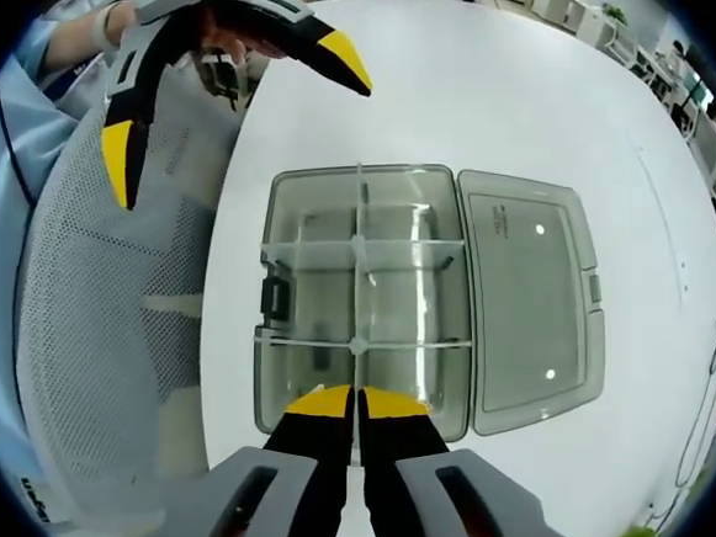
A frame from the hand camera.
<question>Next: the plastic box at (313, 297) or the spot at pixel (435, 84), which is closer to the camera?</question>
<answer>The plastic box at (313, 297).</answer>
<question>Is the spot at pixel (279, 296) less than 30 centimetres away from where the picture was taken? (Y/N)</question>
<answer>Y.</answer>
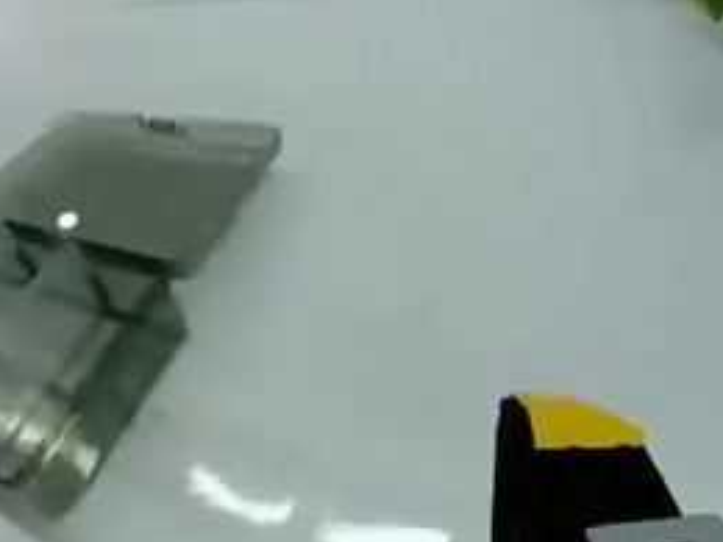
<question>Is the spot at pixel (171, 359) less than 10 centimetres away from where the picture was taken? (Y/N)</question>
<answer>N.</answer>
